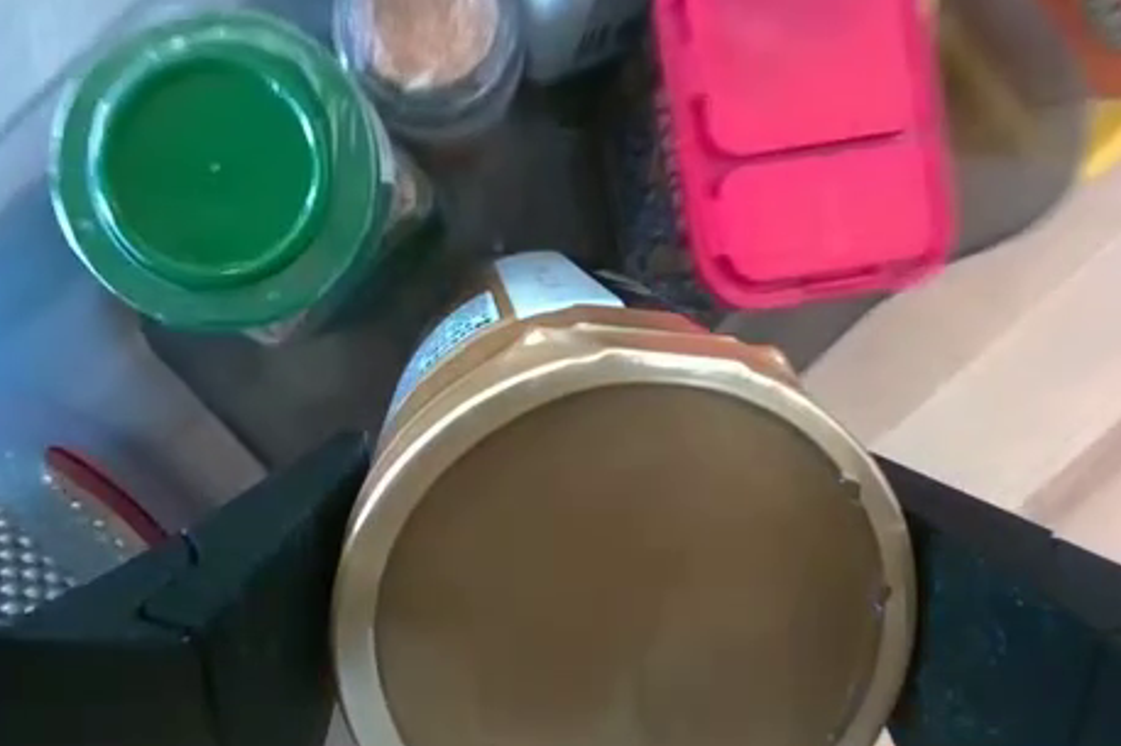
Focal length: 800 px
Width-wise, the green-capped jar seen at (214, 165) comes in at 0.047 meters.
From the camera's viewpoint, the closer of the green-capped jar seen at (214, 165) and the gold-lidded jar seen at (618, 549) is the gold-lidded jar.
